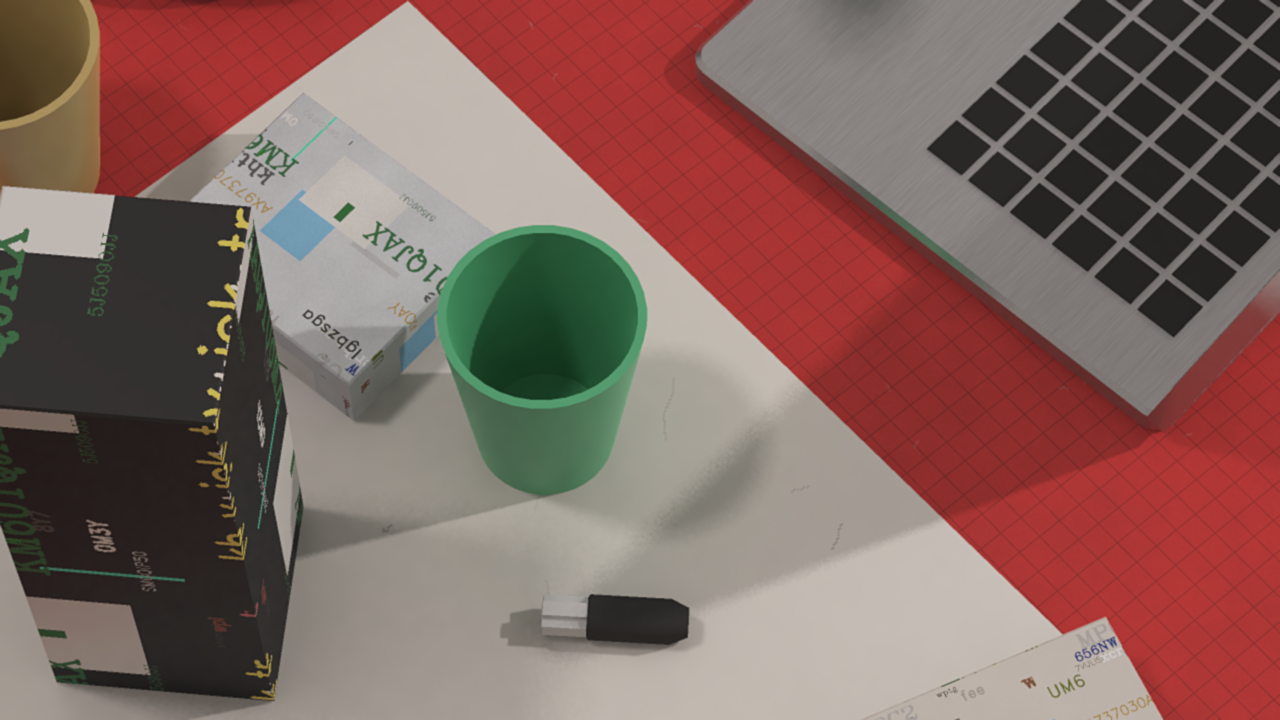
The box located at (x=344, y=251) lies at roughly 1159 mm from the camera.
The z-distance from the camera to the cup located at (x=543, y=346) is 1151 mm.
The plug located at (x=615, y=618) sits 1111 mm from the camera.
Between point (x=16, y=338) and point (x=583, y=471), the one more in the foreground is point (x=16, y=338).
A string stretched from point (x=627, y=445) to the cup located at (x=543, y=346) would measure 44 mm.
The vector from the box located at (x=344, y=251) to the plug located at (x=615, y=618) has a length of 160 mm.
Taking depth into account, point (x=16, y=338) and point (x=1259, y=111) are 480 mm apart.
